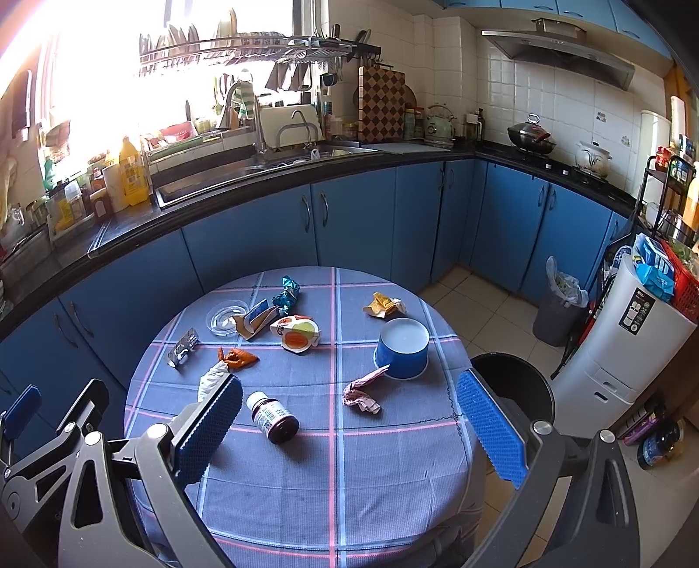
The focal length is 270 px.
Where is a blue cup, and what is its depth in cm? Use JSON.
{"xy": [404, 338], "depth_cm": 36.9}
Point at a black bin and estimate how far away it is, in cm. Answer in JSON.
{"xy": [515, 379], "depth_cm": 47.7}
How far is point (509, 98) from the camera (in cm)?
123.7
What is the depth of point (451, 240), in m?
1.459
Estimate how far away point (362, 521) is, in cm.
21.8
